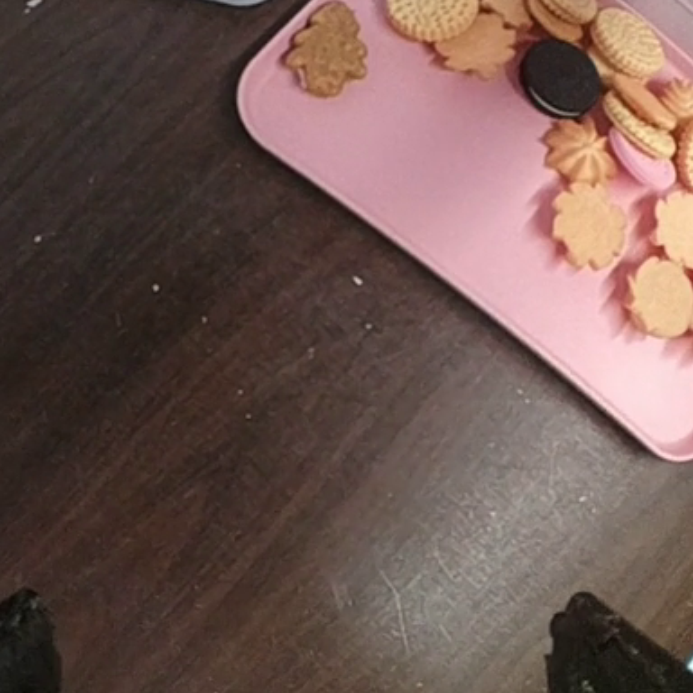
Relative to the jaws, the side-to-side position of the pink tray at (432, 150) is 6.2 centimetres to the right.
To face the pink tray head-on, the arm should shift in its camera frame up.
